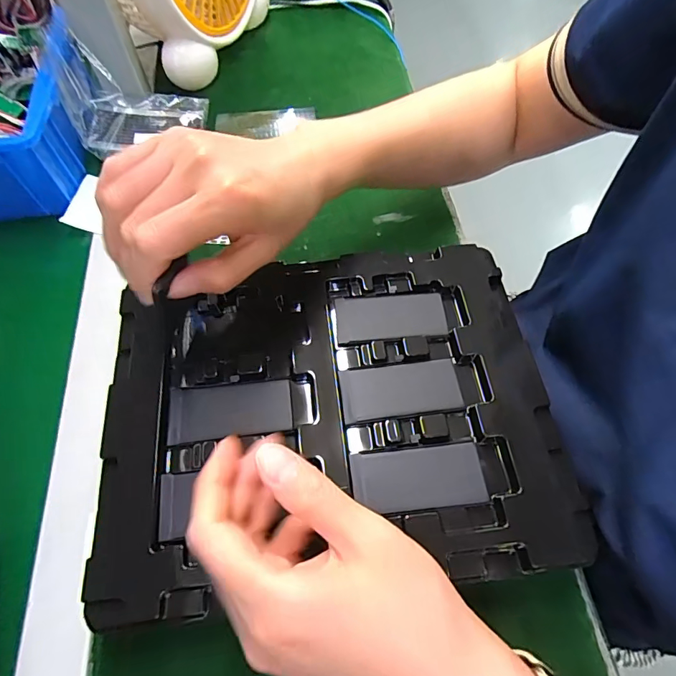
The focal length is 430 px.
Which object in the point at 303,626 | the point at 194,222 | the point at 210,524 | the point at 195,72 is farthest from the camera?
the point at 195,72

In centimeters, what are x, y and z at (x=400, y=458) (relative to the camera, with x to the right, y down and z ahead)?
(3.7, 7.2, 26.1)

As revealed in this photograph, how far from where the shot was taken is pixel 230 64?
516 millimetres

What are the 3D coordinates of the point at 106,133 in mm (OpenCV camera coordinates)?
(-235, -208, 440)

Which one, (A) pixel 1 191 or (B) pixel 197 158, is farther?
(A) pixel 1 191

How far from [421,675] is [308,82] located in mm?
571

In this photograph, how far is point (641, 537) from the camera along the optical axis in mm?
214

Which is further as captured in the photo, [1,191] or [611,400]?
[1,191]

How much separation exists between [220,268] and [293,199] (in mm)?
55

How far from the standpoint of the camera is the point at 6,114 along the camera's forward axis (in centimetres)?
37.2

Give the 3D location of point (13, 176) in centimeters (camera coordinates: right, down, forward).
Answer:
(-27.7, -13.8, 37.0)

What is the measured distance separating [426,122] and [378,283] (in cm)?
12.3

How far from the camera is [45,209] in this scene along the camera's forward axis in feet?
1.32

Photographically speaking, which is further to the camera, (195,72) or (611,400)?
(195,72)

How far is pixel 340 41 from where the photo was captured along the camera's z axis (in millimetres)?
556

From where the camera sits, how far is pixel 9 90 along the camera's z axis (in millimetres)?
381

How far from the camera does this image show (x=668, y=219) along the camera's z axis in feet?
0.71

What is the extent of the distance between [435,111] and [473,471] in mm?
255

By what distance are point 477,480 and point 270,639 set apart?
0.15 metres

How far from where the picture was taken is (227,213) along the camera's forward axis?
206 mm

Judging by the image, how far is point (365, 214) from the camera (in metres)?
0.41

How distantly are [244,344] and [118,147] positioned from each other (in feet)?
0.94

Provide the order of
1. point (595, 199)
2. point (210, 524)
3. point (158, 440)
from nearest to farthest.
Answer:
point (210, 524) < point (158, 440) < point (595, 199)
